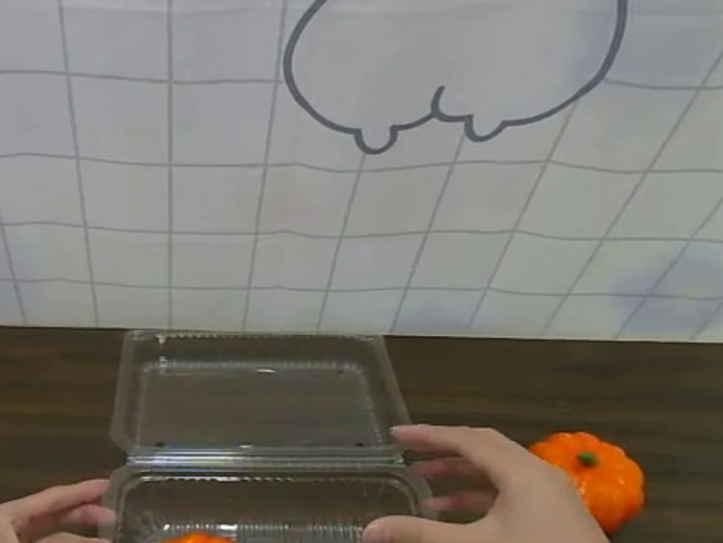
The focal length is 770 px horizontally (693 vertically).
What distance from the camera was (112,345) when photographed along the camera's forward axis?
0.705 m

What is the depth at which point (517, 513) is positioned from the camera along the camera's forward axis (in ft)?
1.331

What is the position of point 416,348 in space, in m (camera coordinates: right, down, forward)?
(0.053, 0.085, 0.782)

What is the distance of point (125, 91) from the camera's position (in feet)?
1.714

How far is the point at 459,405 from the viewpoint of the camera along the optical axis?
0.725m

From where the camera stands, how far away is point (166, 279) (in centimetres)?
65.4

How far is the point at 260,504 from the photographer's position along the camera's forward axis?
56.0 cm

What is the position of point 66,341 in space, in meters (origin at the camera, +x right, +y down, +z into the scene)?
(-0.281, 0.071, 0.701)

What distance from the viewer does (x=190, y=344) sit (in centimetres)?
65.9

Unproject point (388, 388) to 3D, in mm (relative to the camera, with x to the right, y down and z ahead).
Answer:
(22, 106, 638)

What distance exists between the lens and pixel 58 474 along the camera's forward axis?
0.582 metres

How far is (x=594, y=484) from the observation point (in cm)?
56.4
